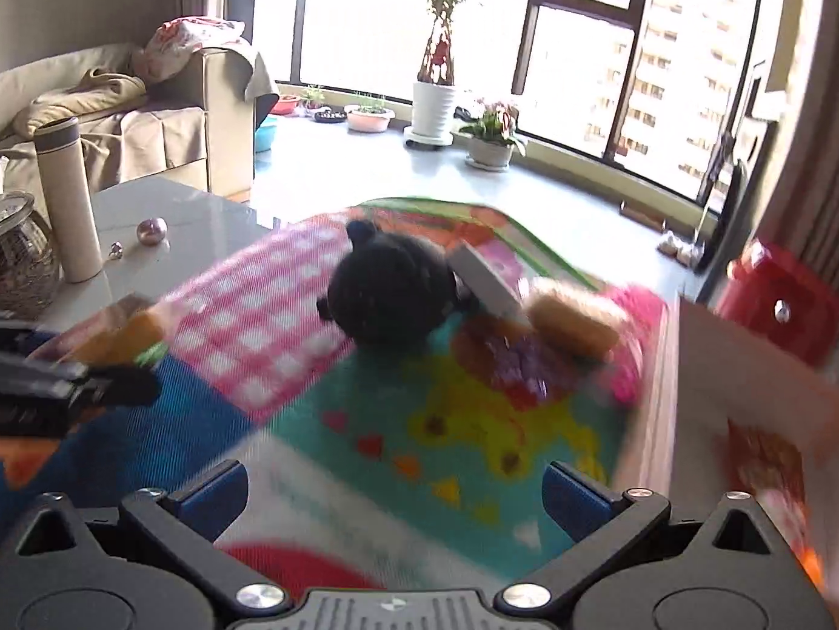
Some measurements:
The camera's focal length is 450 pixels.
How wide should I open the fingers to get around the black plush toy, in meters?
0.072 m.
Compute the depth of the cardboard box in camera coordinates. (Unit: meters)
0.268 m.
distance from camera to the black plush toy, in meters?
0.252 m.
